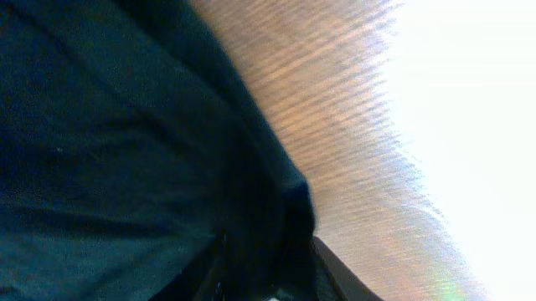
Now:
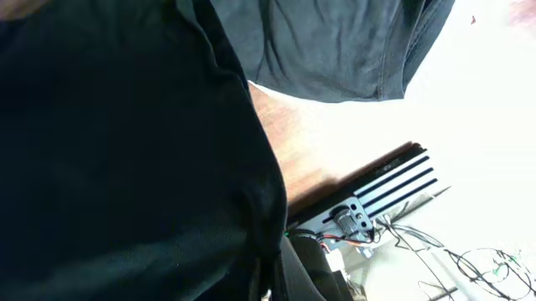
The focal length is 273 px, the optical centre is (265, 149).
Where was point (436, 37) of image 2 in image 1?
out of view
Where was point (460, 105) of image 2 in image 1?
out of view
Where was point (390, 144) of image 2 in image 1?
out of view
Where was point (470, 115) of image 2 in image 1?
out of view
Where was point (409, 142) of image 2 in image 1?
out of view
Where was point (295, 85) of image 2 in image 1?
out of view
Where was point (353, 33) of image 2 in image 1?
out of view
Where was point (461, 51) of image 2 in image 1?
out of view
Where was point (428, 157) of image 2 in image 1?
out of view
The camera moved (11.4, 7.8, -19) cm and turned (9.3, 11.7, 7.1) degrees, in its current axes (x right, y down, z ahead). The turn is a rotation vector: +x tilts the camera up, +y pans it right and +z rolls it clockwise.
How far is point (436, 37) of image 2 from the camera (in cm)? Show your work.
Match in image 1: out of view, so can't triangulate
Estimated depth ≈ 26.4 cm
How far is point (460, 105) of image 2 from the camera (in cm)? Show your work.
Match in image 1: out of view, so can't triangulate
Estimated depth ≈ 32.5 cm
